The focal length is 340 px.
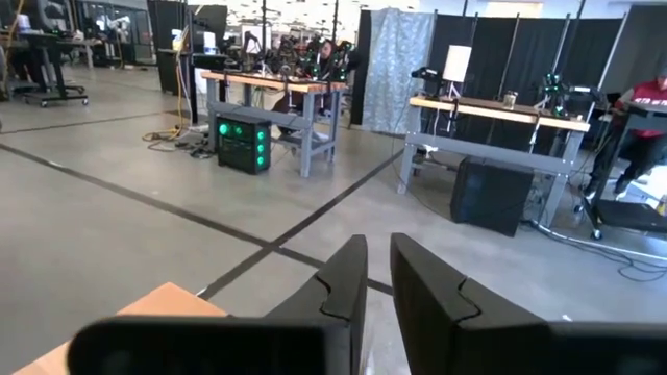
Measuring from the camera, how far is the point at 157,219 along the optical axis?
7.030ft

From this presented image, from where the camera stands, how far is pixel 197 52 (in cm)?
339.4

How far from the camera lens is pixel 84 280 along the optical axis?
61.62 inches

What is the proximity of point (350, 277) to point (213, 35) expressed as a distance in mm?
3803

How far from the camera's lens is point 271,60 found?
311.7 centimetres

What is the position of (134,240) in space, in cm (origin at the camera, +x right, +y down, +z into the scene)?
(-115.3, 28.1, 191.4)

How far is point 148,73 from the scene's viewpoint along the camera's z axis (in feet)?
19.171

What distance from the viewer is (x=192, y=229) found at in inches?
81.34

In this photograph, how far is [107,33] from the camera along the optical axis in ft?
17.235

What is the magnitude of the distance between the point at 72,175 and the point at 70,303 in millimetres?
1612

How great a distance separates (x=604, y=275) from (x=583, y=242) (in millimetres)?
377

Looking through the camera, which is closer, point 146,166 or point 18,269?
point 18,269

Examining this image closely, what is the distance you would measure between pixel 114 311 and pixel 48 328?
0.713 ft

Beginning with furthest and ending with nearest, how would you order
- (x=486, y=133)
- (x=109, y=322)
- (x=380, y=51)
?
(x=380, y=51) > (x=486, y=133) > (x=109, y=322)

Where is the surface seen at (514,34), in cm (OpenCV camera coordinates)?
(183.0, -160.9, 344.6)

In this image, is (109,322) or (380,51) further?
(380,51)

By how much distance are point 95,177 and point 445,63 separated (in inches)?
113.30

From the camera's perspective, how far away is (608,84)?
10.101 ft

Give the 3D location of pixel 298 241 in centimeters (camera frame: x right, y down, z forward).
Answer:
(-23.4, 30.8, 207.1)

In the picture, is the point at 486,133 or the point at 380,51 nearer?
the point at 486,133

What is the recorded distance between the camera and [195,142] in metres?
3.483

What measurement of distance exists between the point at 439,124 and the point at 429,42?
1.949 metres

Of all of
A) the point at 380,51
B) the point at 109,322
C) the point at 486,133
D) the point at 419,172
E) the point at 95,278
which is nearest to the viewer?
the point at 109,322
